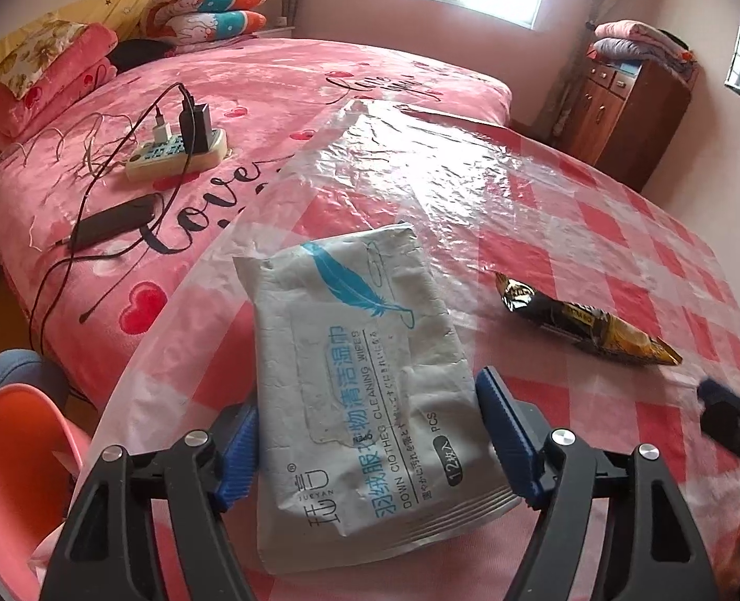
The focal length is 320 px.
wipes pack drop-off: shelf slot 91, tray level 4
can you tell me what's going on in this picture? a gripper is around a white pack of cleaning wipes on a checked table cover, with a shiny wrapped item beside it and a pink bed behind.
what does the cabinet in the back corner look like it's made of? it looks like it's made of brown wood.
Which one's nearer, the power strip at 176,153 or the pink bed at 281,85? Answer in a sentence. The nearer one is the power strip.
Okay, the red-and-white checked table at 646,242 versus the dark phone at 112,221: which one's closer to the camera? Answer in a sentence. I'd say the red-and-white checked table.
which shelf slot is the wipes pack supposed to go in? it's supposed to go in shelf slot 91.
camera to the point at 385,214 distance pls
Answer in a sentence. The point at 385,214 sits about 21 cm away.
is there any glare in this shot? yes, on the shiny table cover
